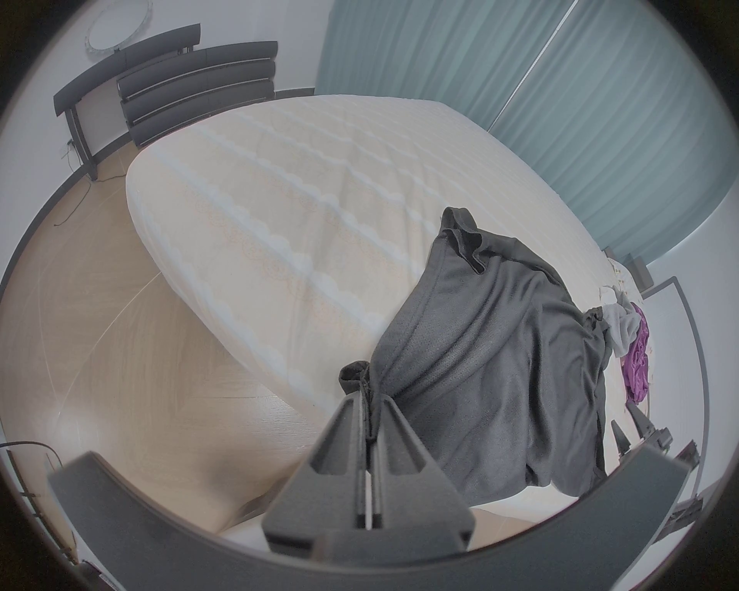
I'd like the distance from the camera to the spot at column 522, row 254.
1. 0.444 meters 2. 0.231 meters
2.
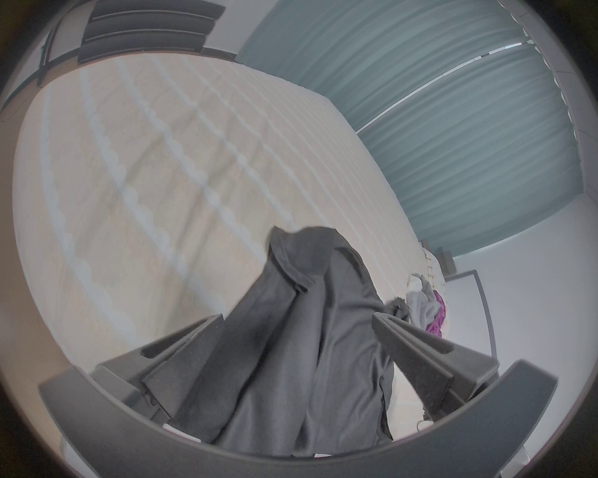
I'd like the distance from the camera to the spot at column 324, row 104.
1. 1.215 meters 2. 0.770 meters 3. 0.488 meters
2.
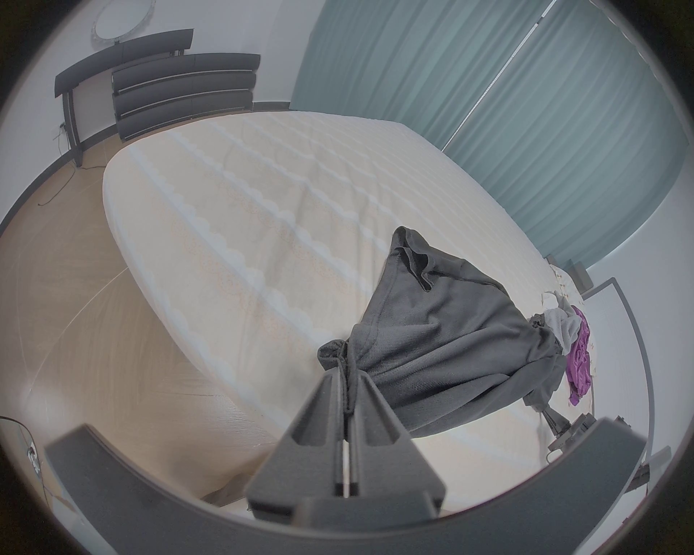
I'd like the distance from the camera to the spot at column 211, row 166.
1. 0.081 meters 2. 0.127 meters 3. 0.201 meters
3.
